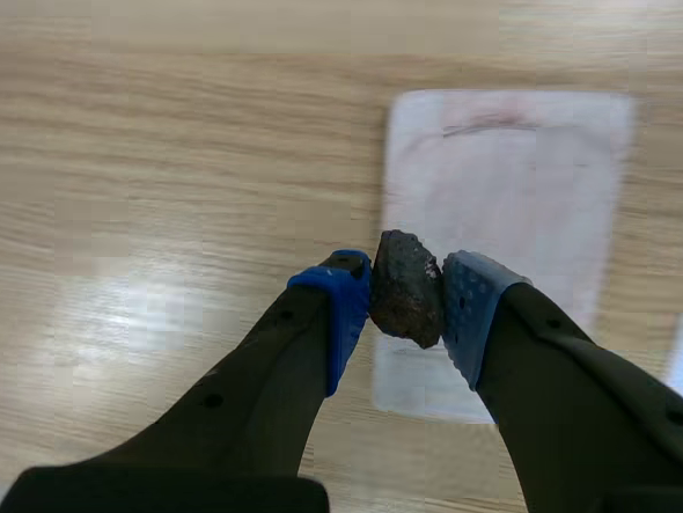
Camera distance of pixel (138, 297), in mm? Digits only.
163
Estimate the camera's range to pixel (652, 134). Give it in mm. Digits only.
119
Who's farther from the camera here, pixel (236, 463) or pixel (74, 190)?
pixel (74, 190)
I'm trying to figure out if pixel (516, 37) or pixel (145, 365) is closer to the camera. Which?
pixel (516, 37)
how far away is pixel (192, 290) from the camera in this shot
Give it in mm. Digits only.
158
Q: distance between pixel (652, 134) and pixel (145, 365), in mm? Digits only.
181
